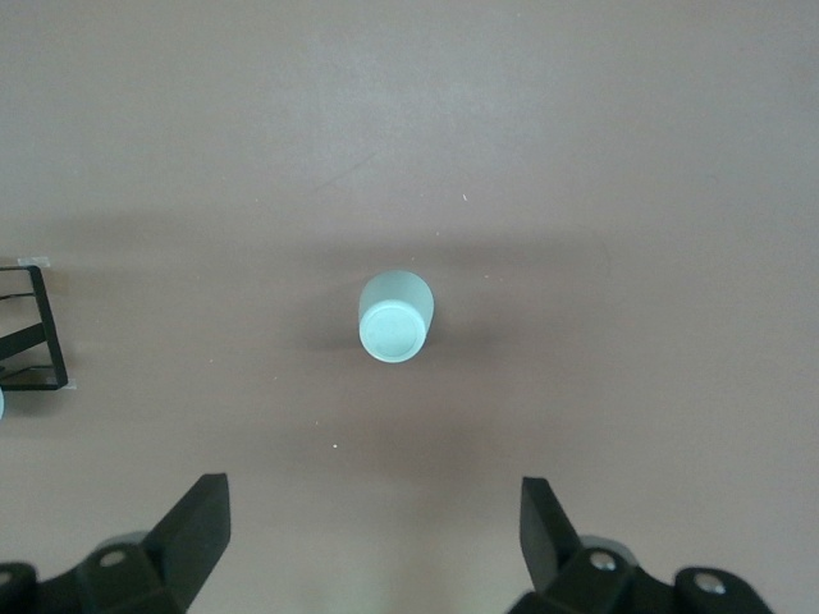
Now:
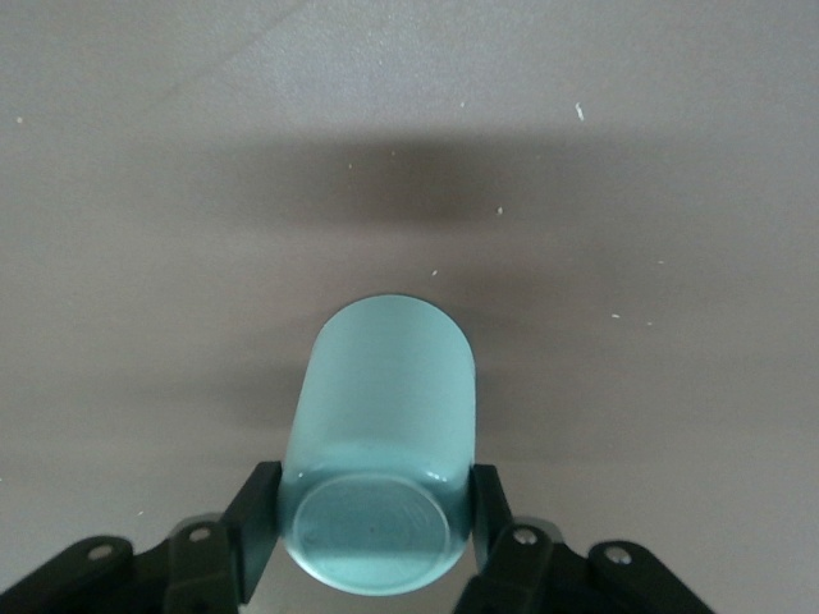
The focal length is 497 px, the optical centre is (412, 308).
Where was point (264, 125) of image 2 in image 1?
[349, 202]
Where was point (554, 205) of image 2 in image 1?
[458, 231]
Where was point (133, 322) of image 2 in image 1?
[288, 281]
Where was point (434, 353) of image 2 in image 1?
[413, 284]
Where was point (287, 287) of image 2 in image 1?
[354, 265]
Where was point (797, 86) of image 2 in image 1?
[541, 188]
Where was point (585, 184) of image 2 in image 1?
[469, 223]
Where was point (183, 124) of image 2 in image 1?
[319, 202]
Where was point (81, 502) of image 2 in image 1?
[249, 372]
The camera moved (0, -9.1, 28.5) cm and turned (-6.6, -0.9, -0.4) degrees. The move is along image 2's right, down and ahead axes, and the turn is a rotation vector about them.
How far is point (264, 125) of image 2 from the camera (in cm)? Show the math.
Match in image 1: (349, 202)
Lens distortion: small
With the camera's turn undone = (349, 202) rotated by (6.6, 0.9, 0.4) degrees = (356, 140)
Parallax in x = 356 - 264 = 92 px
Pixels from centre = 356 - 412 = -56 px
Depth = (focal length * move right - pixels from centre * move ahead) / parallax = (497 * 0 - (-56) * 28.5) / 92 = (0 - (-1596)) / 92 = 1596 / 92 = 17.3 cm
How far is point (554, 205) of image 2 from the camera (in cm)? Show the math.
Match in image 1: (458, 231)
Lens distortion: small
With the camera's turn undone = (458, 231) rotated by (6.6, 0.9, 0.4) degrees = (468, 171)
Parallax in x = 468 - 554 = -86 px
Pixels from centre = 468 - 412 = 56 px
Depth = (focal length * move right - pixels from centre * move ahead) / parallax = (497 * 0 - 56 * 28.5) / (-86) = (0 - 1596) / (-86) = -1596 / (-86) = 18.6 cm
